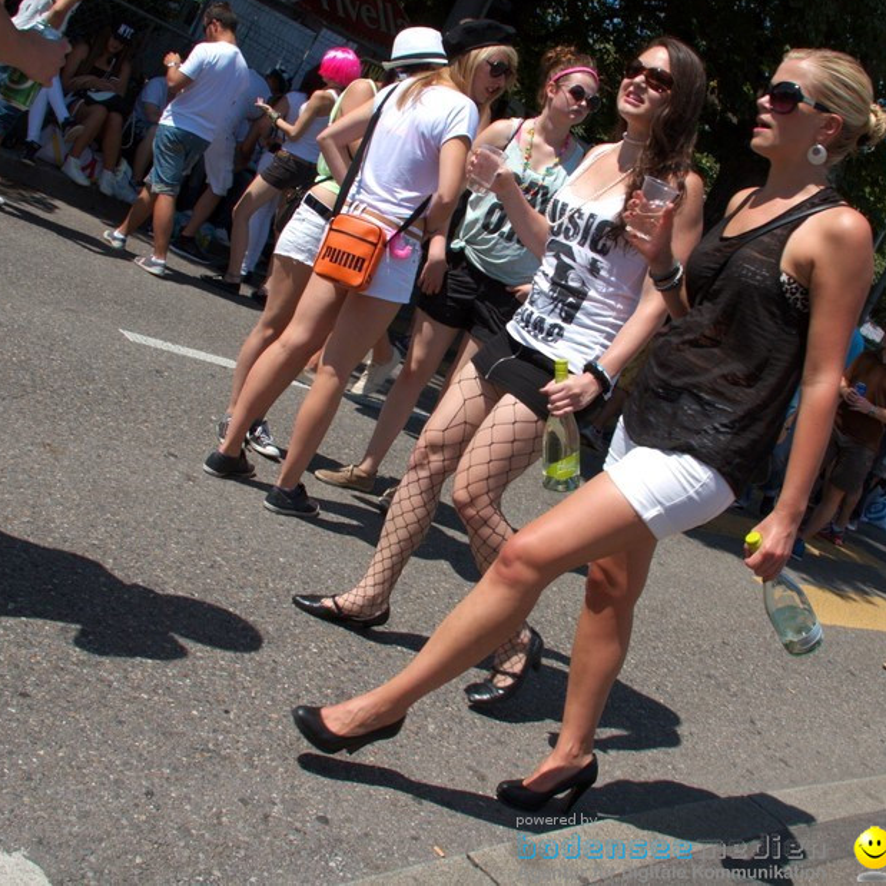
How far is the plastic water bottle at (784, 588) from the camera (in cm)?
297.3
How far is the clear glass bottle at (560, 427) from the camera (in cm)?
323.4
